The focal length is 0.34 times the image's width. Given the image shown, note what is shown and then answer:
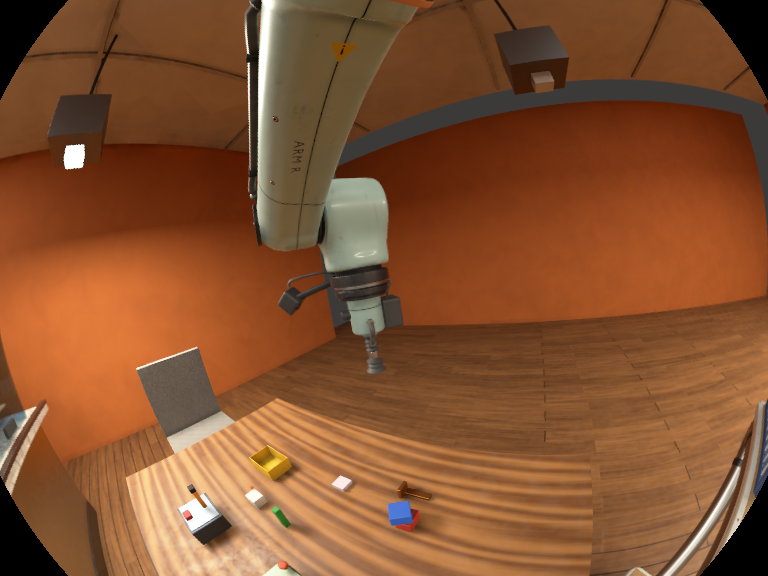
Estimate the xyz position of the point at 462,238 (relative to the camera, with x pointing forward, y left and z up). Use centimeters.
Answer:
(390.9, -124.6, 78.5)

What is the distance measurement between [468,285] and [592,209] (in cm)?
235.0

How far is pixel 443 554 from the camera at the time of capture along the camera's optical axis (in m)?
0.313

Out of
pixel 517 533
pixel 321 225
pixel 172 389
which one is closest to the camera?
pixel 321 225

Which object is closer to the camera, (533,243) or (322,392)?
(322,392)

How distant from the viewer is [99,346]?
1.427 meters

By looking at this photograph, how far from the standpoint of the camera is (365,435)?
0.797 m

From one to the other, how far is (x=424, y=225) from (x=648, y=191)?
3.837 meters

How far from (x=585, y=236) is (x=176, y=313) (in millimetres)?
5481

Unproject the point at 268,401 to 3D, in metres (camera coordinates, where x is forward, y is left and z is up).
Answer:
(2.471, 1.282, -1.259)

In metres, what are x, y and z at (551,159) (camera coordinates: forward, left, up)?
(2.913, -2.475, 1.899)

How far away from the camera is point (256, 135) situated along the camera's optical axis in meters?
0.145

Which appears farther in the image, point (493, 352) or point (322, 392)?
point (493, 352)

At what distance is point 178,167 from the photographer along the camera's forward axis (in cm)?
227.0

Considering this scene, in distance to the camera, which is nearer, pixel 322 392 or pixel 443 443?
pixel 443 443

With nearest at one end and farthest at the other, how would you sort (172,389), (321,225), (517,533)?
(321,225) < (517,533) < (172,389)

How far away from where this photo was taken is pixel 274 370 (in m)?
3.374

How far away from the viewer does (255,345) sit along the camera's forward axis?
3.235 m

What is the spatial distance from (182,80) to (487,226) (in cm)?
427.4

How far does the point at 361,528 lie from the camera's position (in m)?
0.414

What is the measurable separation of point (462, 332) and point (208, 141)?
4.599 metres

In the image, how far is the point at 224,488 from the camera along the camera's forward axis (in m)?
0.515

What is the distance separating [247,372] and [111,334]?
1.908 metres
